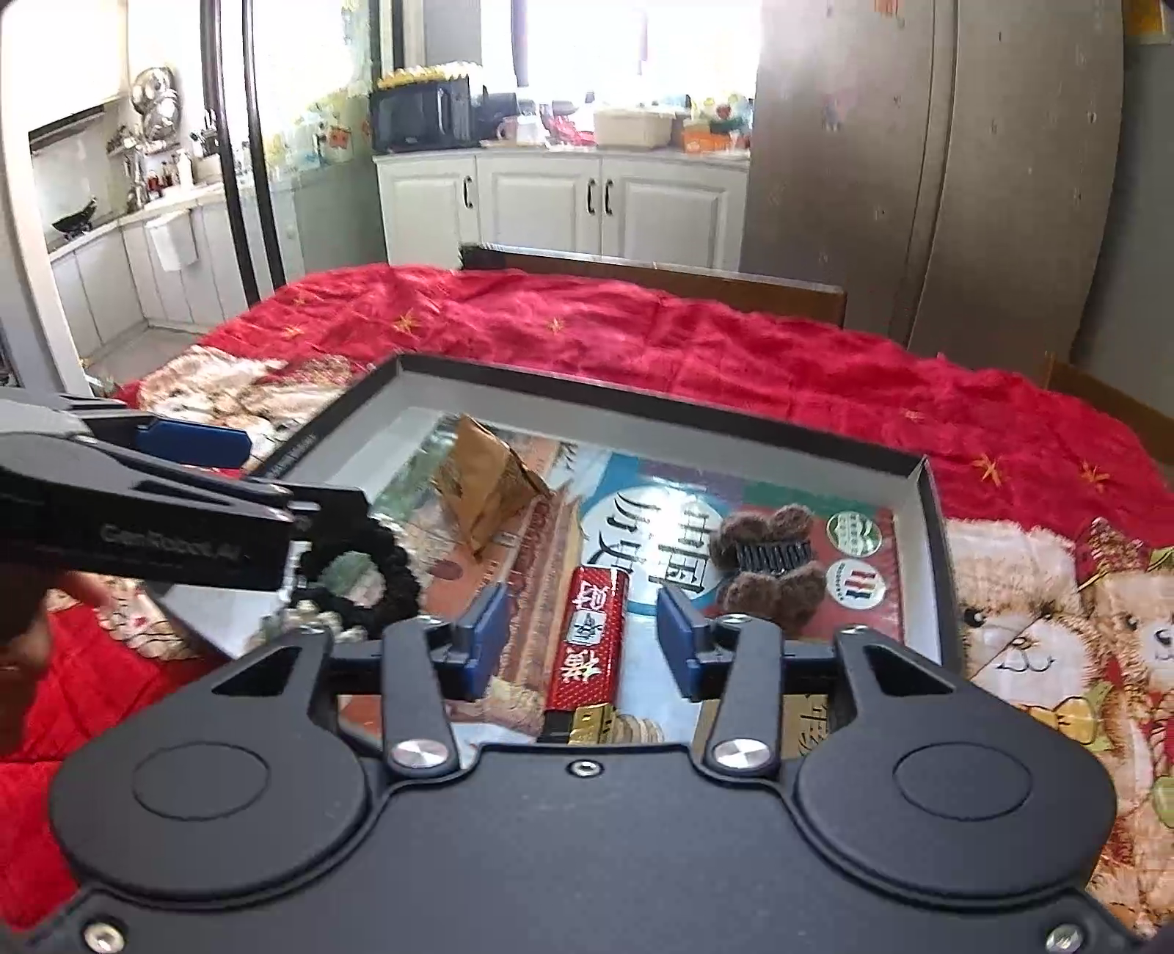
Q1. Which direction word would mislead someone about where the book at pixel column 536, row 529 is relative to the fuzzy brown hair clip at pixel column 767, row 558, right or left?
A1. right

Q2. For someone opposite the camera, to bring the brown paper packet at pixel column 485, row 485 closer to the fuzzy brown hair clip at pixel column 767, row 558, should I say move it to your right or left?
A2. left

